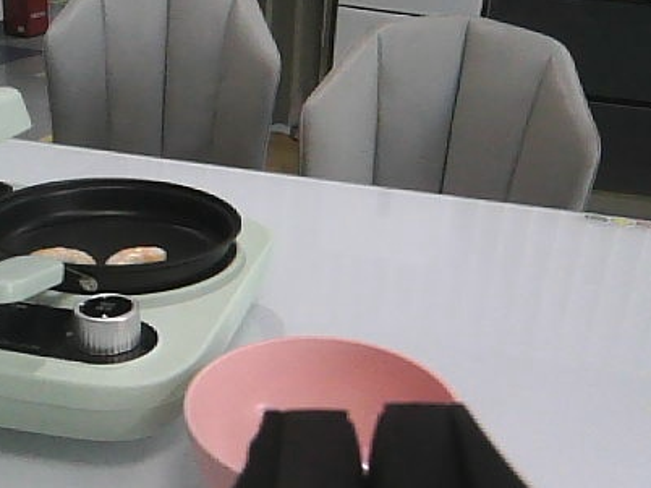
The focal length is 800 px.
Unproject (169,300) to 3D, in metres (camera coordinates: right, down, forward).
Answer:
(-0.090, 0.033, 0.462)

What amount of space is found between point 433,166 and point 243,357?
99.1cm

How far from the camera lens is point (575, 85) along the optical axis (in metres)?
1.249

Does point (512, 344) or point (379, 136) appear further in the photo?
point (379, 136)

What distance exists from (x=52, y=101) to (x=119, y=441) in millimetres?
1391

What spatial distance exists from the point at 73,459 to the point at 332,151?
3.057 feet

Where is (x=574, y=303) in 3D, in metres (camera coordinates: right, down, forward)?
(0.208, 0.050, 0.662)

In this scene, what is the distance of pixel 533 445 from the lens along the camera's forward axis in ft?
1.530

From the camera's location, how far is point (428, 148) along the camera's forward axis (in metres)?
1.354

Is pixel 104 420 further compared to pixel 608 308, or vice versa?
pixel 608 308

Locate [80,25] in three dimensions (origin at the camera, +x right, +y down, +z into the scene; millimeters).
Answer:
(-508, -453, 1680)

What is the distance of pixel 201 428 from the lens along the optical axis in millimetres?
368

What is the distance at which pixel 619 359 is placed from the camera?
0.577 m

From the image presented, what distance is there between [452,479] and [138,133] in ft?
5.852

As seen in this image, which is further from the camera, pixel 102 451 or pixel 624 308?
pixel 624 308

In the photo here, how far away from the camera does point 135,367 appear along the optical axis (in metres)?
0.396

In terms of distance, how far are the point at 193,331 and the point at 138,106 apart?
1.439 meters

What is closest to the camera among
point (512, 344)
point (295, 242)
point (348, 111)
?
point (512, 344)

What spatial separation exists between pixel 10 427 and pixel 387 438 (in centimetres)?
34.5

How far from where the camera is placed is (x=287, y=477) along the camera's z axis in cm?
9.4

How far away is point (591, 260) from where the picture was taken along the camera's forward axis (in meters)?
0.758

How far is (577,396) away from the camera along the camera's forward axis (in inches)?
20.57

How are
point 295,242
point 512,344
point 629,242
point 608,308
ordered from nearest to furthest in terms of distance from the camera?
point 512,344 → point 608,308 → point 295,242 → point 629,242
